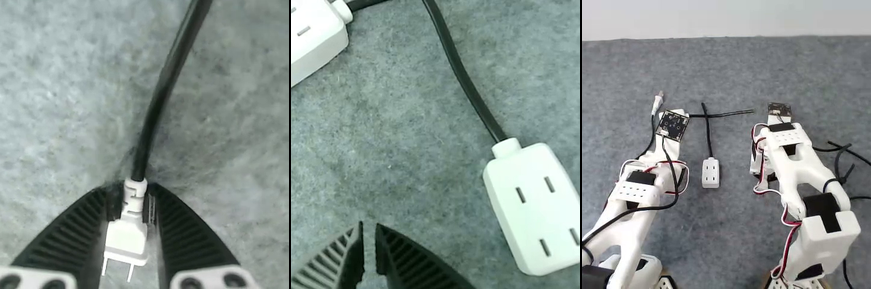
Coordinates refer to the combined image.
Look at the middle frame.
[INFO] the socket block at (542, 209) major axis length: 0.06 m
